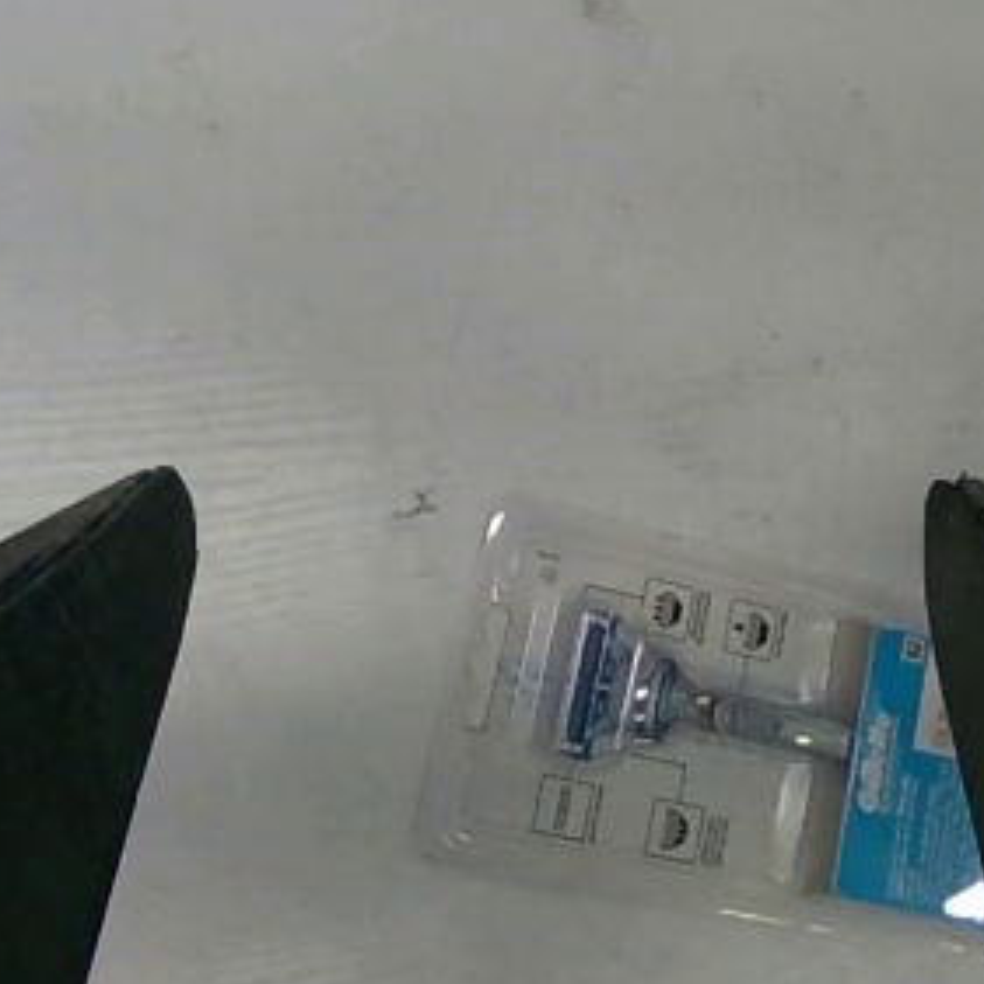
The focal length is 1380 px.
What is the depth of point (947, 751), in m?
0.41
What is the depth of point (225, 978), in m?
0.36
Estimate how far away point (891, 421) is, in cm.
45.2
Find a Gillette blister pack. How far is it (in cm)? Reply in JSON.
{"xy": [681, 726], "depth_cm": 40.8}
